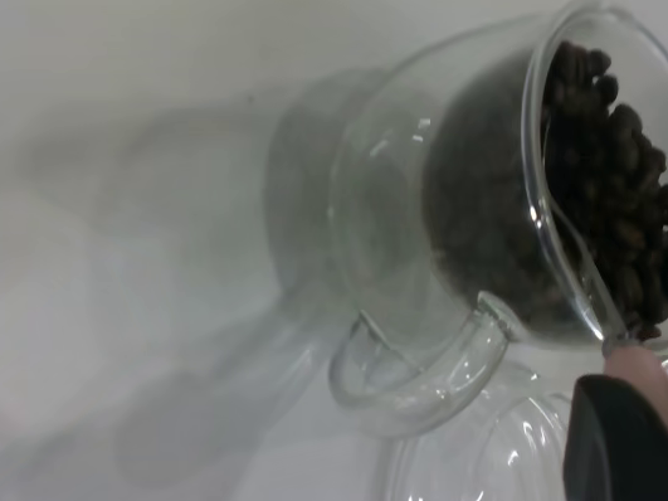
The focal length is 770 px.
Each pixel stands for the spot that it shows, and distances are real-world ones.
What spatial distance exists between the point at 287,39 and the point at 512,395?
13.8 centimetres

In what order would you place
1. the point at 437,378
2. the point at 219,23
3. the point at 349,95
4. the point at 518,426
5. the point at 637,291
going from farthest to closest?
the point at 518,426 → the point at 349,95 → the point at 219,23 → the point at 637,291 → the point at 437,378

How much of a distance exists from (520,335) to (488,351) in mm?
14

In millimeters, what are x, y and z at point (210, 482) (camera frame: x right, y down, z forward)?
(-29, 55, 185)

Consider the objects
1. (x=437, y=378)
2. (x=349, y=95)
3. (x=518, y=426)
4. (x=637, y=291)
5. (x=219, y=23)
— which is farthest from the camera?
(x=518, y=426)

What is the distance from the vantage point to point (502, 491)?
25.0 cm

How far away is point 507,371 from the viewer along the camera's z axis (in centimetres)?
26.0

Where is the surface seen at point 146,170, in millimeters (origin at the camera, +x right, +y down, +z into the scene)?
(-45, -19, 187)

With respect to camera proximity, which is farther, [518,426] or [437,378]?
[518,426]

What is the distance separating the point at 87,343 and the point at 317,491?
0.074 meters

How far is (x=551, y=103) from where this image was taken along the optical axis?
0.184 meters

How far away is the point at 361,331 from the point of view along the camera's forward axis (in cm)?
22.2

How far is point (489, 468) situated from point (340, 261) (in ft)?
0.289

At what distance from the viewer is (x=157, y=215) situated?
0.187m

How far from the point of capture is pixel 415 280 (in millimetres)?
229

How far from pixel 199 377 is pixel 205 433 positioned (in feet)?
0.045

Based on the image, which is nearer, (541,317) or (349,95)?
(541,317)

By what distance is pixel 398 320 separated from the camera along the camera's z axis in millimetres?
229

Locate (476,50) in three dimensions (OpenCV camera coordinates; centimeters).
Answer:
(5.0, -7.0, 27.2)

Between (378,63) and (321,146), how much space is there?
0.131 ft

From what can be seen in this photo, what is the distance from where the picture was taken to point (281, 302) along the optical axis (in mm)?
206

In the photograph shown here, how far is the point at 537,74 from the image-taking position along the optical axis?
0.166 m

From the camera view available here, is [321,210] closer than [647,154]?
No
